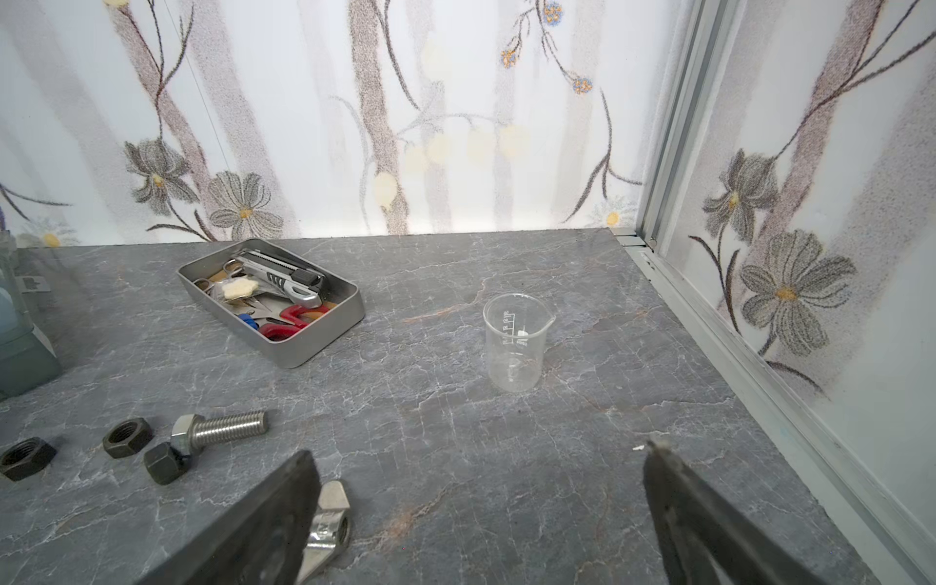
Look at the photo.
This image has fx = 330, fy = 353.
For someone standing behind the camera and looking the same way, is the silver screw seen at (196, 433) to their left or right?
[A] right
[B] left
-> [B]
If the camera pans right, will the silver screw seen at (196, 433) drift toward the middle of the frame?
[A] yes
[B] no
-> [B]
